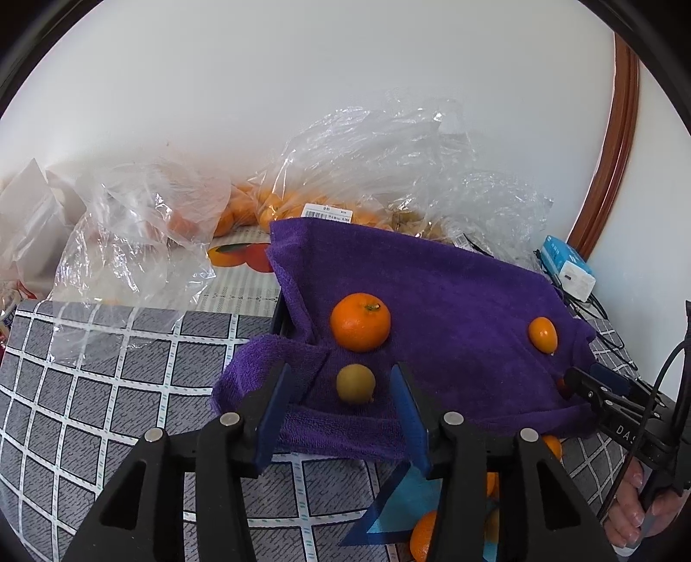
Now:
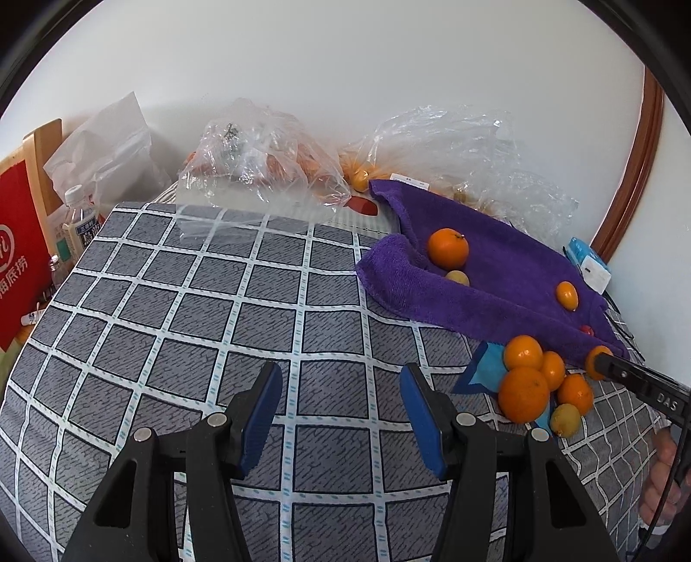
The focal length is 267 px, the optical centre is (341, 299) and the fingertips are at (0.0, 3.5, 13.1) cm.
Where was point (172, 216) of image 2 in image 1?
[55, 322]
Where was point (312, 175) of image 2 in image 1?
[190, 236]
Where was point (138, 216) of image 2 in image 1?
[31, 323]
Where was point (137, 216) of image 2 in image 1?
[30, 323]
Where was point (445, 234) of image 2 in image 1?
[351, 307]
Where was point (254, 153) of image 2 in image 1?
[133, 218]
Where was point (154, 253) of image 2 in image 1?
[44, 372]
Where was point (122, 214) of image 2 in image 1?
[21, 319]
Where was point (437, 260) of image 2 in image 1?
[343, 344]
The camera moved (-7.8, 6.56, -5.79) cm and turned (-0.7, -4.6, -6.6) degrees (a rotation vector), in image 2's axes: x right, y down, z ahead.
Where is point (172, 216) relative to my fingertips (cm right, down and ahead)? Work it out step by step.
Same point in image 1: (55, 322)
Lens distortion: too large to triangulate
Depth ≈ 19.9 cm
Right of the camera ≈ -15.4 cm
Down from the camera ≈ -7.5 cm
From the fingertips = (right, down, depth) − fingertips = (-15.4, -7.5, 19.9) − (0.0, 3.5, 13.1) = (-15.4, -11.0, 6.8) cm
Would closing now pinch that exact spot? no
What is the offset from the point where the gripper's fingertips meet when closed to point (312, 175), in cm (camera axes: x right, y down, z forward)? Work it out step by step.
Same point in image 1: (190, 236)
Lens distortion: too large to triangulate
Depth ≈ 25.7 cm
Right of the camera ≈ -3.0 cm
Down from the camera ≈ -13.0 cm
From the fingertips = (right, down, depth) − fingertips = (-3.0, -13.0, 25.7) − (0.0, 3.5, 13.1) = (-3.0, -16.5, 12.6) cm
Would closing now pinch that exact spot? no
